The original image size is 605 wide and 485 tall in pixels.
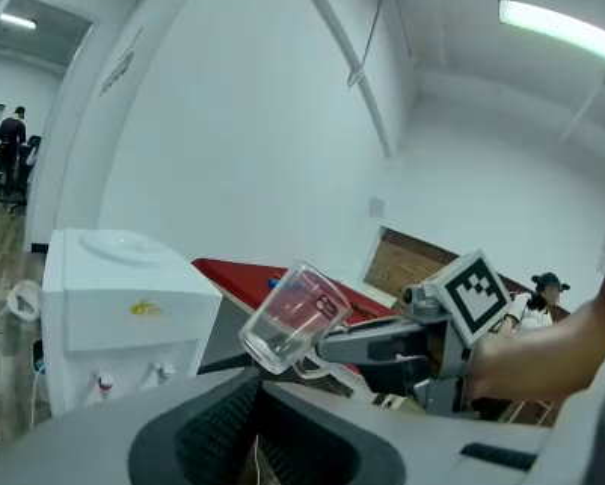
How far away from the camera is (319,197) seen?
4.947 feet

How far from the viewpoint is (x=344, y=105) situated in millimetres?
1404

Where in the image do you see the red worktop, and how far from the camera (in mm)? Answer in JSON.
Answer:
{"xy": [236, 275], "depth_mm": 846}

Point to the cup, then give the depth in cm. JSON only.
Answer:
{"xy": [293, 315], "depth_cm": 20.3}

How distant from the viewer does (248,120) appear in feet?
2.773

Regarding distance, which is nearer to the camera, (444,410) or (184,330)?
(444,410)

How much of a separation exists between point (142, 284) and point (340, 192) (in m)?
1.626

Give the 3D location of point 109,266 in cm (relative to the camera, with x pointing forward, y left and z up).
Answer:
(26.7, 29.2, -2.9)

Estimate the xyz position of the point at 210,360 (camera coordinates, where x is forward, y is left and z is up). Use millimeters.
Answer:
(1073, 496, -653)

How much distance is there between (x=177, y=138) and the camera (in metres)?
0.628

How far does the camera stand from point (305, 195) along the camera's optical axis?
1.361 metres

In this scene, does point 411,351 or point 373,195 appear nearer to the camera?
point 411,351

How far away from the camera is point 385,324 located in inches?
9.86

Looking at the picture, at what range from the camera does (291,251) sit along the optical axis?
4.755 feet

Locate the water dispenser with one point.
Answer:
(121, 308)

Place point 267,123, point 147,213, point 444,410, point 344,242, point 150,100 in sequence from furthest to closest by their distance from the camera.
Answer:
point 344,242 > point 267,123 > point 147,213 > point 150,100 > point 444,410

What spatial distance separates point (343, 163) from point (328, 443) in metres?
1.732

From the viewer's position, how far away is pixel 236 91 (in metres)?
0.752

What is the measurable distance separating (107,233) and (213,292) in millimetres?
261

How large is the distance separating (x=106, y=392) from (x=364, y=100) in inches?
80.57
